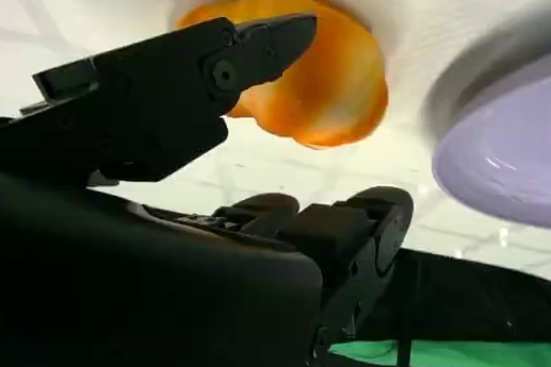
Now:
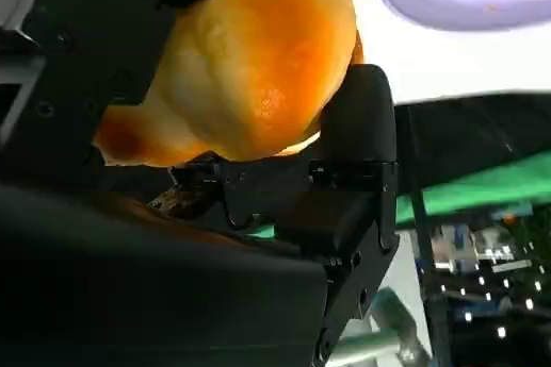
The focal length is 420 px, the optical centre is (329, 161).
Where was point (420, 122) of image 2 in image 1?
[428, 271]
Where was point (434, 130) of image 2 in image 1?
[439, 282]
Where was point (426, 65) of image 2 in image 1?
[450, 226]
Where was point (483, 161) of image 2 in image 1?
[480, 330]
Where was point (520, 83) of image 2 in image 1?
[533, 268]
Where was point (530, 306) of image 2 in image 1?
out of view
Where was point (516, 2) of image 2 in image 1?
[542, 204]
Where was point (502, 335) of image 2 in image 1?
out of view
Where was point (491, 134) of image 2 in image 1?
[495, 305]
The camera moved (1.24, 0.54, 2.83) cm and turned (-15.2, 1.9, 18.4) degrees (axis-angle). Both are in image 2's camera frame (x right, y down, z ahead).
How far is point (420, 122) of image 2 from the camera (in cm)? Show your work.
Same point in image 1: (428, 271)
Lens distortion: small
Corrected for the turn = (428, 271) rotated by (15.2, -1.9, -18.4) degrees = (423, 125)
Parallax in x = 423 - 420 = 3 px, too small to triangulate
Estimated depth ~ 87.6 cm
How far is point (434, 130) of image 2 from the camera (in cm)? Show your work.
Same point in image 1: (439, 282)
Lens distortion: small
Corrected for the turn = (439, 282) rotated by (15.2, -1.9, -18.4) degrees = (435, 132)
Parallax in y = 132 - 130 = 2 px, too small to triangulate
Estimated depth ~ 86.9 cm
